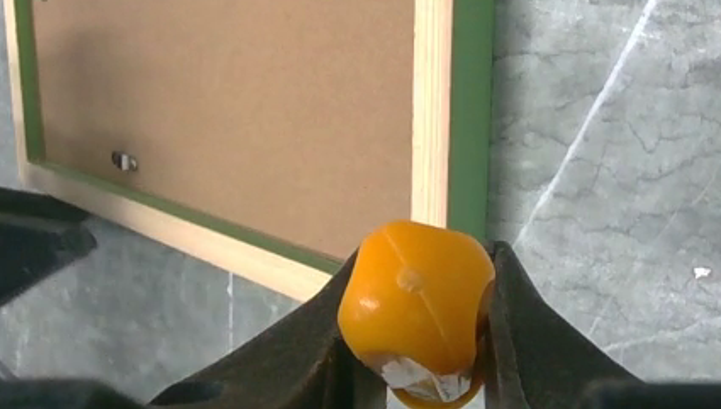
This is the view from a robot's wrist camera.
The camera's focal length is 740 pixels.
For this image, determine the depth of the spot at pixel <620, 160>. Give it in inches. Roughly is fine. Roughly 8in.
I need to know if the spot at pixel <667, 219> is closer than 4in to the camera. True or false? False.
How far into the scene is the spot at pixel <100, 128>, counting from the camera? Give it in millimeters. Roughly 398mm.
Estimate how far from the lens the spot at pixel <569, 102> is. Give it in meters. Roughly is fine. Roughly 0.20m.
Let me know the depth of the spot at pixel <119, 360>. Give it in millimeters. Roughly 455mm.
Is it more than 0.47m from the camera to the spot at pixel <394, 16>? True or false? False.
